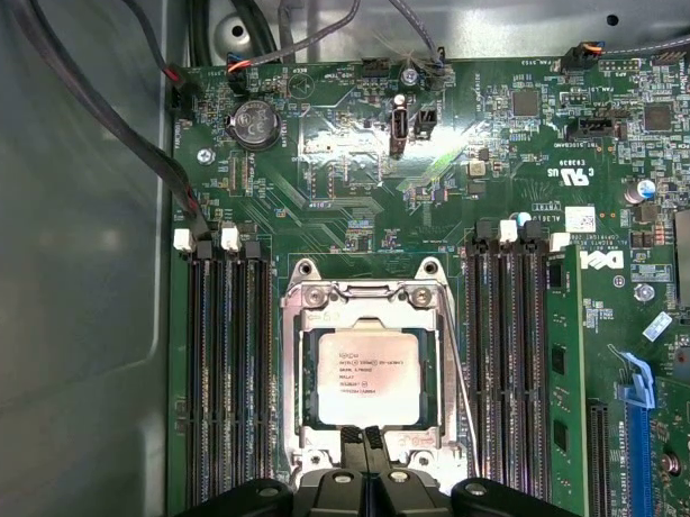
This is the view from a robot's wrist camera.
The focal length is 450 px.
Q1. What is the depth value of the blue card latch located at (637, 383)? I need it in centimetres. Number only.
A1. 17.8

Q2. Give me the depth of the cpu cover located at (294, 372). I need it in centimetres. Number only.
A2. 19.5

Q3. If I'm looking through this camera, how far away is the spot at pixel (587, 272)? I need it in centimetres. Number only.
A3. 19.3

